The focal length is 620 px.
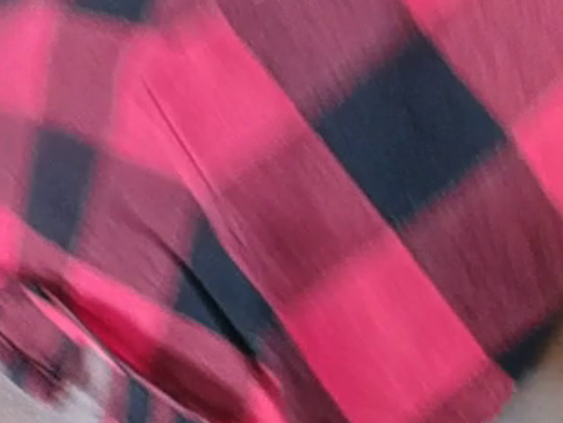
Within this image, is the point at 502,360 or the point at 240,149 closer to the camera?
the point at 502,360

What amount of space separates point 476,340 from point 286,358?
49mm

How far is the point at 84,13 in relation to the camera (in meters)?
0.20

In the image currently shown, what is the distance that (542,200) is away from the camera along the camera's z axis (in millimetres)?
139

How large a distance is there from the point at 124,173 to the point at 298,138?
65mm

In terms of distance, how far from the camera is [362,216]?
6.10 inches

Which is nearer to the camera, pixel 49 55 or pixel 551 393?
pixel 551 393

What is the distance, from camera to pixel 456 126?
5.84 inches

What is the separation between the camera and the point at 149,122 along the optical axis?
0.19m

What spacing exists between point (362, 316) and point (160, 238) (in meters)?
0.07

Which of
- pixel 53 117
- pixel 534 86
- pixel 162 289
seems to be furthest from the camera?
pixel 53 117

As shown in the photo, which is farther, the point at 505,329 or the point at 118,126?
the point at 118,126

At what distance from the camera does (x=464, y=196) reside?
0.480 ft

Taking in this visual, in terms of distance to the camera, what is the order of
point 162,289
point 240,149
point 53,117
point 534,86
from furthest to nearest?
point 53,117
point 162,289
point 240,149
point 534,86

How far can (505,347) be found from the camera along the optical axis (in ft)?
0.47

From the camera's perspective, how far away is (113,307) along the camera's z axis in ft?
0.65

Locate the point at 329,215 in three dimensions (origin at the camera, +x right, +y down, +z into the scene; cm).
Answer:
(1.2, 0.1, 15.8)

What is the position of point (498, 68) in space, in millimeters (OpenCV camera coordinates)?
(54, -36, 145)

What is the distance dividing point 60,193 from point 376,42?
0.12m

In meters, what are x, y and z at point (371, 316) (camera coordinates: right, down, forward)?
(0.022, 0.026, 0.152)

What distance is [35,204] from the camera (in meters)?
0.21

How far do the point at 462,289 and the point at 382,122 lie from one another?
4.7 cm

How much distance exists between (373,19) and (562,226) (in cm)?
7.4
